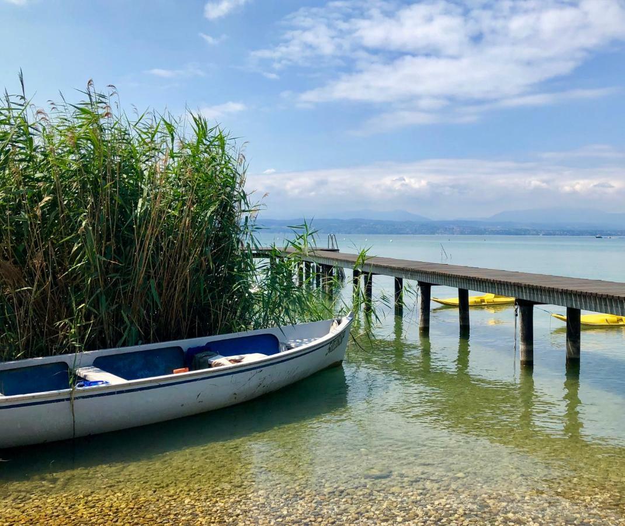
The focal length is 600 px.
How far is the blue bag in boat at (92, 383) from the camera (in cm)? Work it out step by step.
Edge pixels: (75, 384), (108, 382)
Physical size ≈ 35.0 cm
Size in the image = √((108 - 75)² + (384 - 382)²) = 33 px
Depth = focal length × physical size / size in the image = 600 × 35.0 / 33 = 636.4 cm
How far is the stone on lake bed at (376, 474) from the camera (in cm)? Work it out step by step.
Edge pixels: (364, 473), (392, 475)
Physical size ≈ 24.3 cm
Size in the image = √((392 - 364)² + (475 - 473)²) = 28 px
Depth = focal length × physical size / size in the image = 600 × 24.3 / 28 = 520.7 cm
